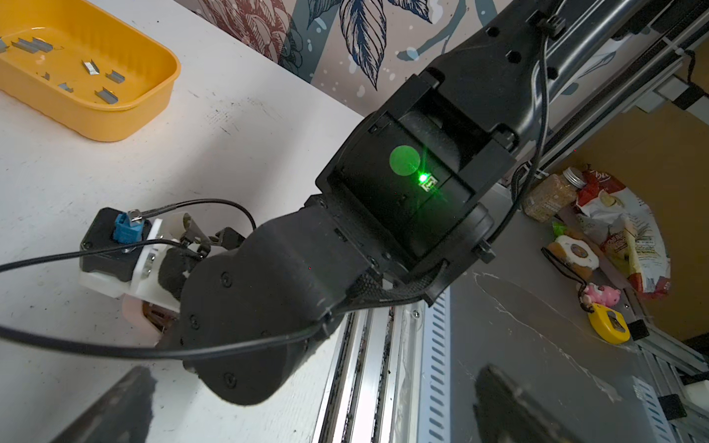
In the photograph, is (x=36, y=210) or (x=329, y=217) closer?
(x=329, y=217)

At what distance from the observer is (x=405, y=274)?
18.5 cm

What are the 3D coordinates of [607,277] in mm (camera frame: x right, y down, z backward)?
(469, 94, -705)

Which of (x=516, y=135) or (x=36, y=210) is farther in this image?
(x=36, y=210)

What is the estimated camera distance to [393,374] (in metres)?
0.402

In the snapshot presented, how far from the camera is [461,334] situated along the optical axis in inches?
19.04

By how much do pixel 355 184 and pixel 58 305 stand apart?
0.290 m

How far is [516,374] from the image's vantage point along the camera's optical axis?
491 mm

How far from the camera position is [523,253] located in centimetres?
66.7

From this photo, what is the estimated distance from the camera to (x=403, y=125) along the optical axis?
0.174 m

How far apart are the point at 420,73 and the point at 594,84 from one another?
0.641 metres

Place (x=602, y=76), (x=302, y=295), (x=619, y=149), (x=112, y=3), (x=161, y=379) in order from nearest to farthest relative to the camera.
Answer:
(x=302, y=295) < (x=161, y=379) < (x=112, y=3) < (x=602, y=76) < (x=619, y=149)

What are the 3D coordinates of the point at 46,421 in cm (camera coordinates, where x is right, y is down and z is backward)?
(-22.9, 14.0, -23.4)

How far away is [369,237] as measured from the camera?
0.606ft

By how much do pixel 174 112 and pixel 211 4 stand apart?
1.193 ft

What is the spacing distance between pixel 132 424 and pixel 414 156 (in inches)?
5.79

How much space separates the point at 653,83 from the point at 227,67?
0.734m

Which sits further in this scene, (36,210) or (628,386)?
(628,386)

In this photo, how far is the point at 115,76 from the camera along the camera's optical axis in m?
0.431

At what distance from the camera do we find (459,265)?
0.184 metres

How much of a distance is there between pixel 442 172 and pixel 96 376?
307 millimetres

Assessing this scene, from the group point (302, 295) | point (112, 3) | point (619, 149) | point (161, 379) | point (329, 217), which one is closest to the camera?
point (302, 295)

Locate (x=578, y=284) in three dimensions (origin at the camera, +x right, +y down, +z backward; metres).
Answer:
(0.409, 0.104, -0.690)
